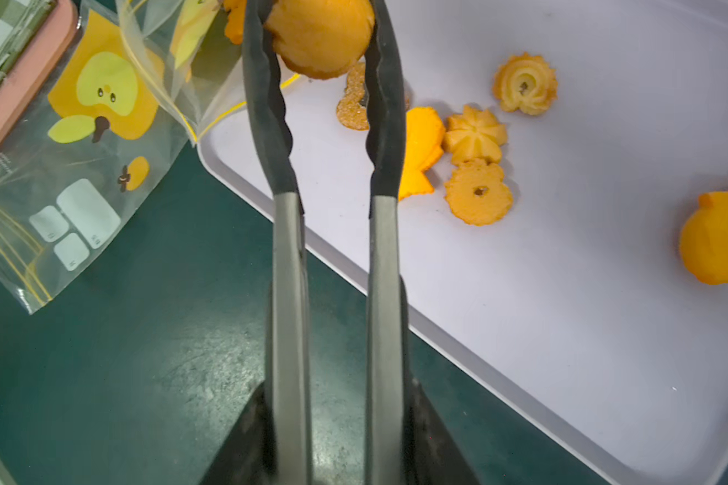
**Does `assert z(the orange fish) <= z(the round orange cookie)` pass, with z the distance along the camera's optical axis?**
No

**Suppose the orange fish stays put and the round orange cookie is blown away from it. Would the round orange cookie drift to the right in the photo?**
No

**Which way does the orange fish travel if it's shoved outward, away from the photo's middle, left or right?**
Right

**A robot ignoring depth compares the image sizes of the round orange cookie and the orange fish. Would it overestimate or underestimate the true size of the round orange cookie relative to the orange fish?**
Overestimate

